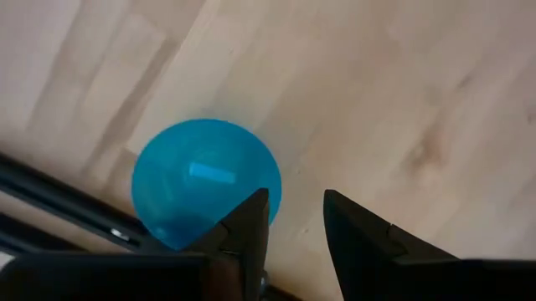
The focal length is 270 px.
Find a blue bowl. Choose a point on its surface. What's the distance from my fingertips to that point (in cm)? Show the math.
Where the fingertips would meet: pixel (295, 200), depth ≈ 11.0 cm
Blue bowl: pixel (205, 163), depth ≈ 24.3 cm
Ahead = object depth − fingertip depth = 24.3 − 11.0 = 13.3 cm
Right of the fingertips ≈ -6.8 cm
Down from the fingertips ≈ -1.0 cm
Distance = √(ahead² + right² + down²) = √(13.3² + (-6.8)² + (-1.0)²) = 15.0 cm
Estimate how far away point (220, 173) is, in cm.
24.6
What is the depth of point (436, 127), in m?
0.27
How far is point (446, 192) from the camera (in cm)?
29.3
